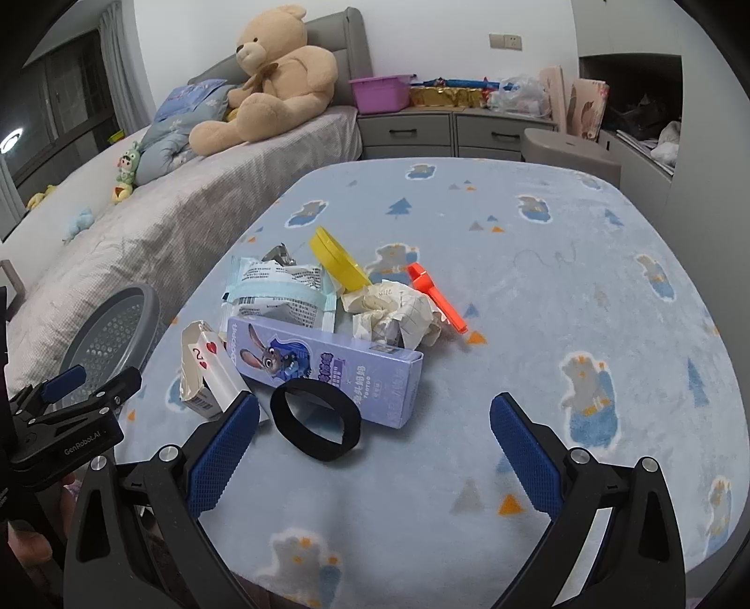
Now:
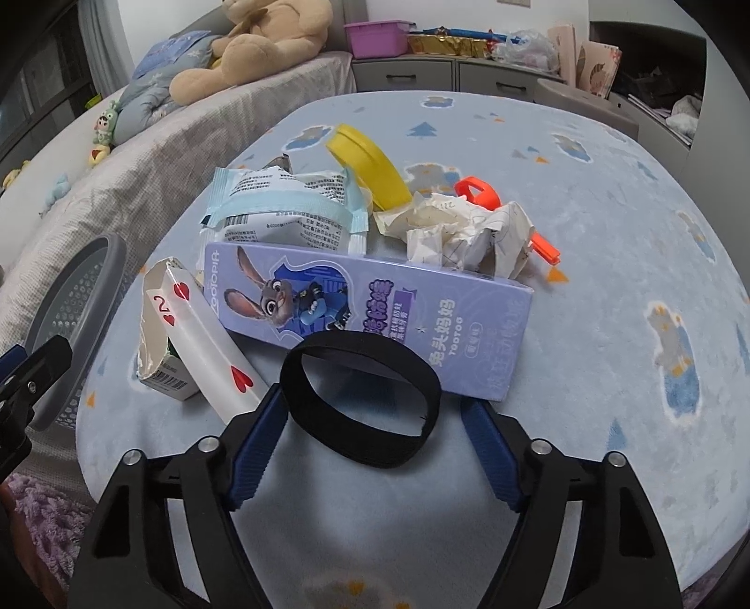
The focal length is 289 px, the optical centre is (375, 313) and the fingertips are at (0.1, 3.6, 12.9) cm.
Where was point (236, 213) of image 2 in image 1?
[247, 295]
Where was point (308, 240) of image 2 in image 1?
[294, 317]
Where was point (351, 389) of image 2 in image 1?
[316, 414]
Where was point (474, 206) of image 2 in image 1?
[408, 291]
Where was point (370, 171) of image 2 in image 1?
[336, 268]
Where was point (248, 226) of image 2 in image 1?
[255, 305]
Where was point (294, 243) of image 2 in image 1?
[285, 319]
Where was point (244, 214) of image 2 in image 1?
[252, 297]
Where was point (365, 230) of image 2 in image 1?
[334, 309]
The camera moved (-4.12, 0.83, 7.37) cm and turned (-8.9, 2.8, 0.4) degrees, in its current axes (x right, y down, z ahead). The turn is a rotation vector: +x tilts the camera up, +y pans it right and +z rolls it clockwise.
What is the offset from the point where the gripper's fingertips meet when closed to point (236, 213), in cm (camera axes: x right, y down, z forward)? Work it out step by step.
In image 1: (247, 295)
Lens distortion: too large to triangulate
Depth by eye ≈ 14.8 cm
Right of the camera ≈ -8.1 cm
Down from the camera ≈ -5.9 cm
Offset = (right, down, depth) - fingertips = (-8.1, -5.9, 14.8) - (0.1, 3.6, 12.9) = (-8.2, -9.5, 1.9) cm
Would closing now pinch that exact spot? no
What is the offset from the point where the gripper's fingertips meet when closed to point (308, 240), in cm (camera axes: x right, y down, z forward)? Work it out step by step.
In image 1: (294, 317)
Lens distortion: too large to triangulate
Depth by eye ≈ 15.3 cm
Right of the camera ≈ -3.7 cm
Down from the camera ≈ -4.1 cm
Offset = (right, down, depth) - fingertips = (-3.7, -4.1, 15.3) - (0.1, 3.6, 12.9) = (-3.8, -7.7, 2.4) cm
Would closing now pinch that exact spot? no
